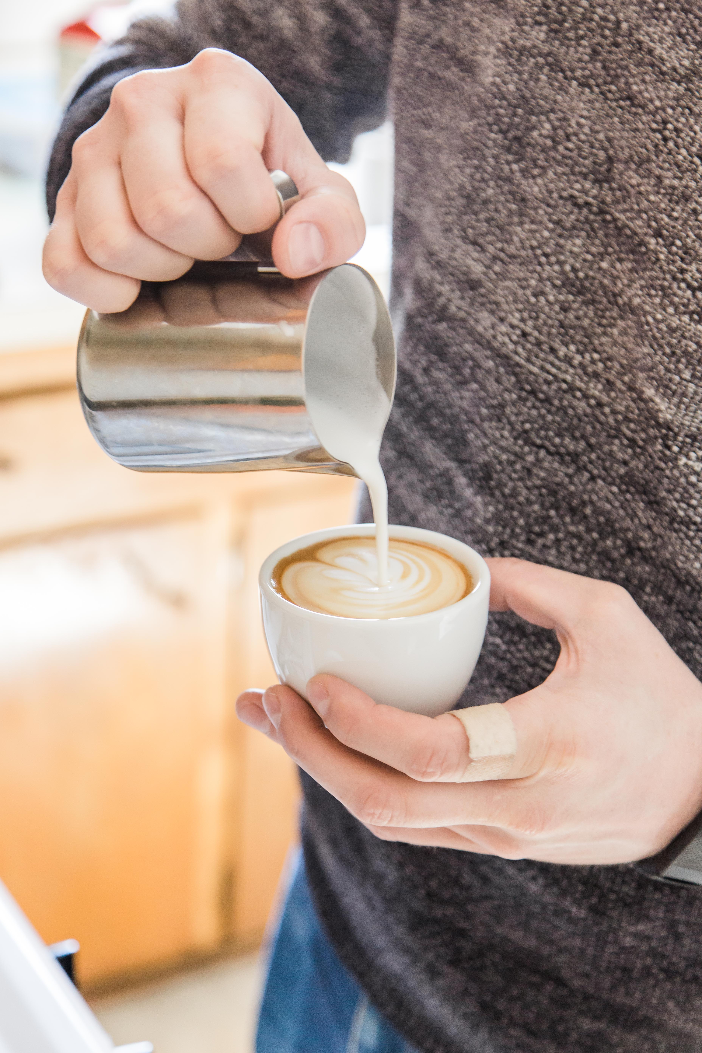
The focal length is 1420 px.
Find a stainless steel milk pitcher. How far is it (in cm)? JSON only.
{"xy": [236, 366], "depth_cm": 49.7}
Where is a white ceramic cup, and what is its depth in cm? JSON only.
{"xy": [381, 643], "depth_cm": 51.6}
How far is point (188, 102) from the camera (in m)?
0.507
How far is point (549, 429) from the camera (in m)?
0.607
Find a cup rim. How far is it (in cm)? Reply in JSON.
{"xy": [394, 532], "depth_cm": 60.3}
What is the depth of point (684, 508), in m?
0.564
